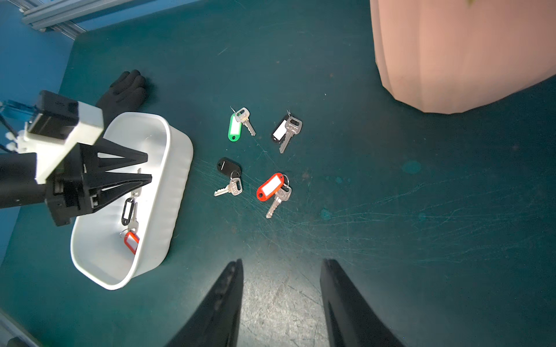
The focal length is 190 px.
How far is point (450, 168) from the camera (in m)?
0.22
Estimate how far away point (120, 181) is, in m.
0.27
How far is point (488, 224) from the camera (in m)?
0.20
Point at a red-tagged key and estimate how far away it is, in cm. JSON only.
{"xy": [273, 184], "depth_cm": 28.6}
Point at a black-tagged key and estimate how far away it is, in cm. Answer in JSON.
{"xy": [226, 166], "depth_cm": 32.1}
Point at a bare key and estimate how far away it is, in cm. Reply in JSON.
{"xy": [294, 124], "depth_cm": 29.6}
